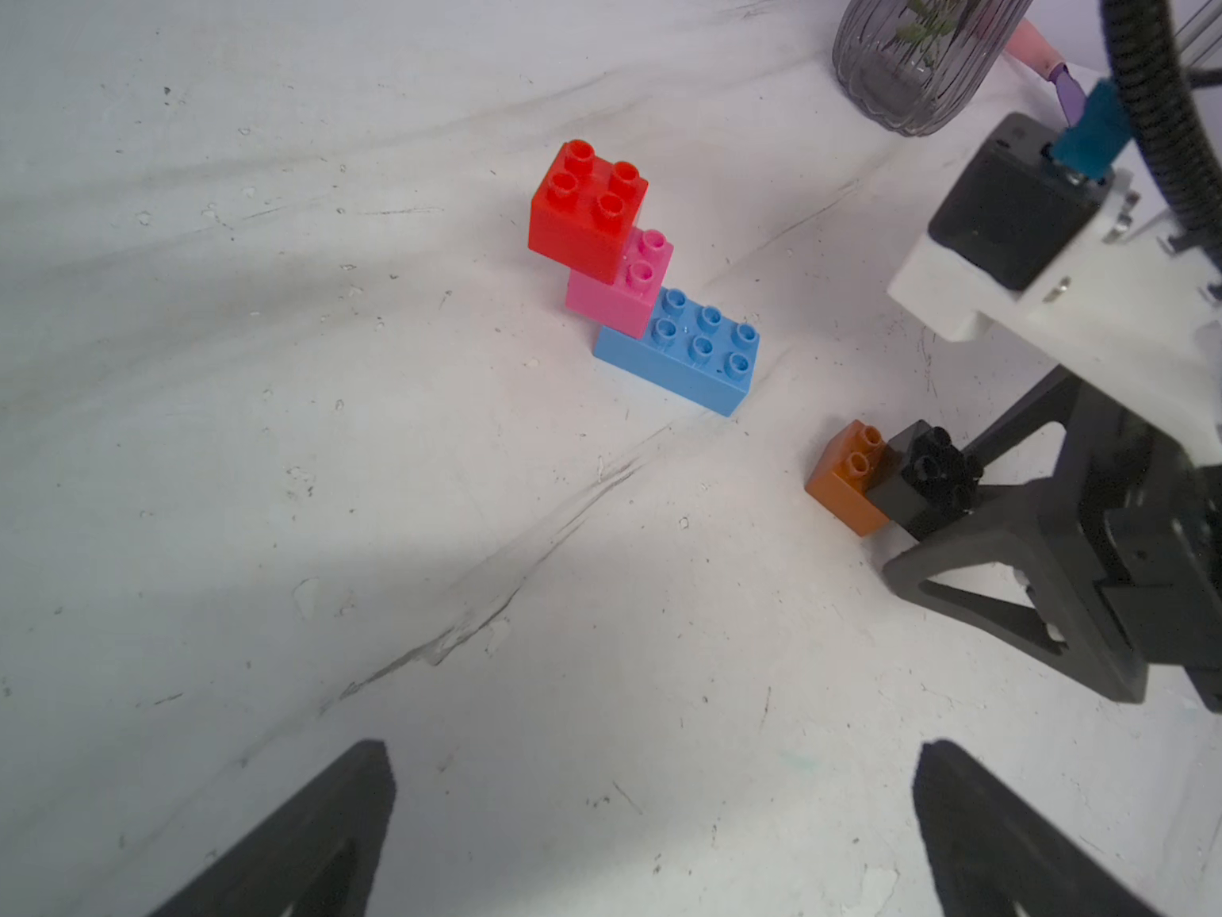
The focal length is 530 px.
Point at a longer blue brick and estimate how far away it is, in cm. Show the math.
Position in the image: (697, 351)
Edges: (662, 386), (699, 305)
Size in pixels = sqrt((699 - 662)^2 + (386 - 305)^2) = 89 px
Actual size ≈ 3.6 cm
Depth = focal length * actual size / size in pixels = 530 * 3.6 / 89 = 21.4 cm
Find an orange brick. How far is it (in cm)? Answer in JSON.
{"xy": [850, 458], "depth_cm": 21.2}
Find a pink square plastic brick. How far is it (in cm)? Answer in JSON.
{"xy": [618, 305], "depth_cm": 19.5}
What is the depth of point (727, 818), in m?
0.169
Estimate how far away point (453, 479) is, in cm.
18.4
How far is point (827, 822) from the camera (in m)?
0.178
